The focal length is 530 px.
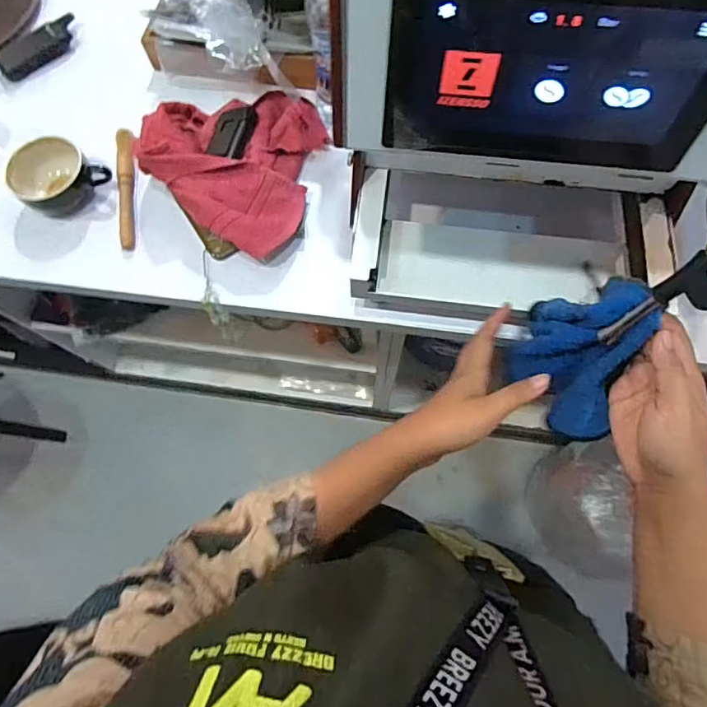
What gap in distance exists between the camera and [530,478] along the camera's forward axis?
4.495ft

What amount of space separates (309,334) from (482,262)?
517 millimetres

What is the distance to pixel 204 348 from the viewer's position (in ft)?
3.585

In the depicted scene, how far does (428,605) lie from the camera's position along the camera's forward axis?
0.314 metres

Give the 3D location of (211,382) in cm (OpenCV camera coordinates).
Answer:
(-37.1, 5.8, 141.9)

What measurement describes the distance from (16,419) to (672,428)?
5.570 feet

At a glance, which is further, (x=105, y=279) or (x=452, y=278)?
(x=105, y=279)

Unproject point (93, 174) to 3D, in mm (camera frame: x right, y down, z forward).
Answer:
(-331, -233, 640)

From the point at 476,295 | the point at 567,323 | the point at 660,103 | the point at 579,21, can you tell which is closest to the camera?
the point at 579,21

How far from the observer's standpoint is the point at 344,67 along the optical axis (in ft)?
0.961

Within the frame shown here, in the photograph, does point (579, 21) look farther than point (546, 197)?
No

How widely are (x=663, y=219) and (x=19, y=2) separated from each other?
1048 mm

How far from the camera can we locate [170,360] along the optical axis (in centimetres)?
140.6

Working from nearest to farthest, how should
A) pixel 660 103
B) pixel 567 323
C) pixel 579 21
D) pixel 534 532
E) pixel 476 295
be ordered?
1. pixel 579 21
2. pixel 660 103
3. pixel 567 323
4. pixel 476 295
5. pixel 534 532

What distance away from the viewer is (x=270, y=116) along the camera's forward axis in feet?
2.156

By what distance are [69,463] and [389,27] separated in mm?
1656

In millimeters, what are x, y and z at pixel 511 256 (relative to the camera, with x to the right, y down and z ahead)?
(171, -111, 567)

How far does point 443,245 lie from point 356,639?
1.302 ft

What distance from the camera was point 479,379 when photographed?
0.482 meters

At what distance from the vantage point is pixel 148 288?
634mm

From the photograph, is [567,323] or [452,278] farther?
[452,278]

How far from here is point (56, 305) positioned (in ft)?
3.379

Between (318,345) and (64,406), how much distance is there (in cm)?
95.8
